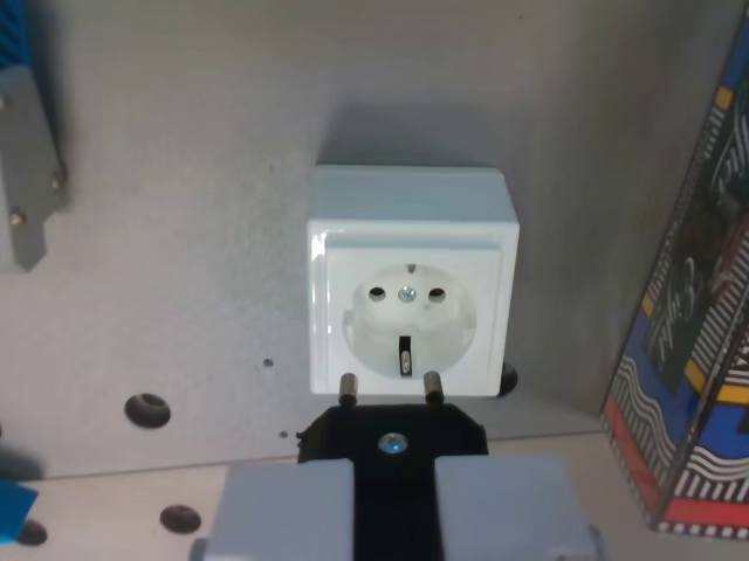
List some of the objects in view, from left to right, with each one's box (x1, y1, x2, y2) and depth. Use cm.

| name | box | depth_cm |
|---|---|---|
| blue plastic part | [0, 479, 39, 545] | 28.7 |
| gray metal bracket | [0, 67, 63, 272] | 21.4 |
| white power socket | [308, 166, 520, 395] | 21.7 |
| colorful patterned box | [602, 20, 749, 539] | 22.5 |

